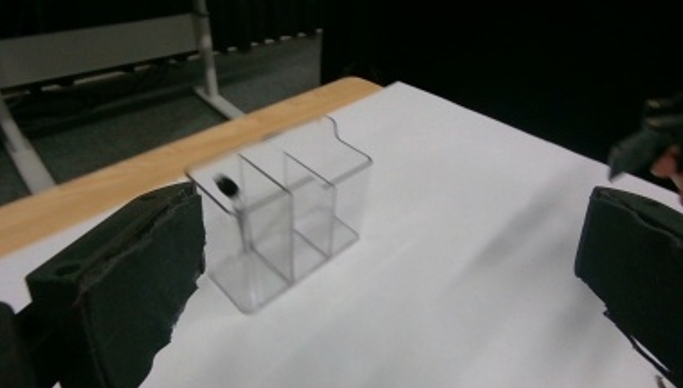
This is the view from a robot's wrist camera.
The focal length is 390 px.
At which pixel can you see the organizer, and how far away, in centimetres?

(x=287, y=208), 25.9 cm

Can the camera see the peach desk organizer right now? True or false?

false

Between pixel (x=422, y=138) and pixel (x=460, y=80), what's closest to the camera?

pixel (x=422, y=138)

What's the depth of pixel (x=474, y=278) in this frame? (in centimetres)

33.5

